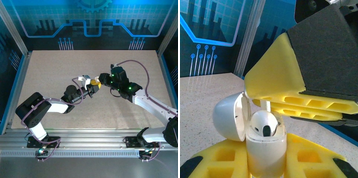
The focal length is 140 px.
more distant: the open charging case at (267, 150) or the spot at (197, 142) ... spot at (197, 142)
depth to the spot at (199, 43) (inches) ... 21.7
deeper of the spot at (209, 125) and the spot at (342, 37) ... spot at (209, 125)
